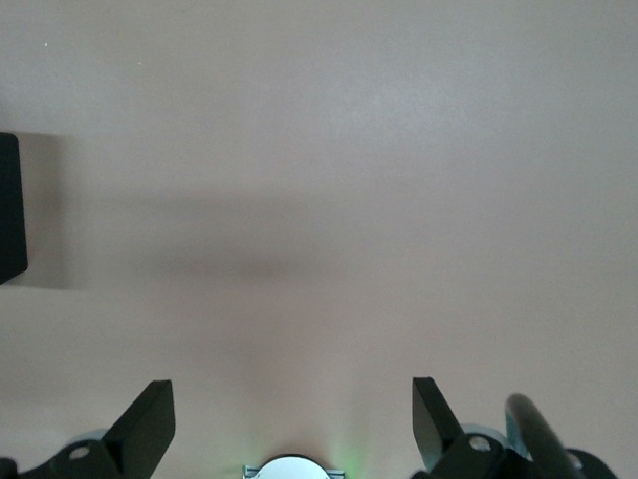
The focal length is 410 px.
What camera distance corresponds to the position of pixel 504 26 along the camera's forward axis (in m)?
0.565

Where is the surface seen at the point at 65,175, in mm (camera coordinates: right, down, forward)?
(-399, -101, 634)

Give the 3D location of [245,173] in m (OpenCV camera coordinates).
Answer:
(-0.113, -0.102, 0.625)

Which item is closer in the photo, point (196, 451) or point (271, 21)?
point (271, 21)

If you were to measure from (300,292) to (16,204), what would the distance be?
1.513 ft

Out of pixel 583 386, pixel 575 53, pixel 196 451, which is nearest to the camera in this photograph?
pixel 575 53

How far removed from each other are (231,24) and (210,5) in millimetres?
38

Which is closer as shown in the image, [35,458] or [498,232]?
[498,232]

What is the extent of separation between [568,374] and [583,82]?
1.557 feet

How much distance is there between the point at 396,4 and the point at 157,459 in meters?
0.610

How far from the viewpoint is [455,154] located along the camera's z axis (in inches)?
23.97

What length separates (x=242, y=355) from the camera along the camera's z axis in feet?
2.294

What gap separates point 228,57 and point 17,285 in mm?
520

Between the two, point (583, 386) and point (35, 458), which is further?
point (35, 458)

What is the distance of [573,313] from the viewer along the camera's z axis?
66.3 centimetres

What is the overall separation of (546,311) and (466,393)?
194 mm

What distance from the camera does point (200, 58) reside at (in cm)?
58.7

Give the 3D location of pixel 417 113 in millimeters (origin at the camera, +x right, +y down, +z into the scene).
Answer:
(146, -186, 597)

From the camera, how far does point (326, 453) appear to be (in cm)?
74.2

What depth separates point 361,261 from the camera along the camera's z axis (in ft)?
2.140

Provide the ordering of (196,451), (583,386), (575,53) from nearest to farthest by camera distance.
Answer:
(575,53), (583,386), (196,451)

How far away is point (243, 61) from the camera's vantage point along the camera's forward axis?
587 millimetres

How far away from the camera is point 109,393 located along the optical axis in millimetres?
726
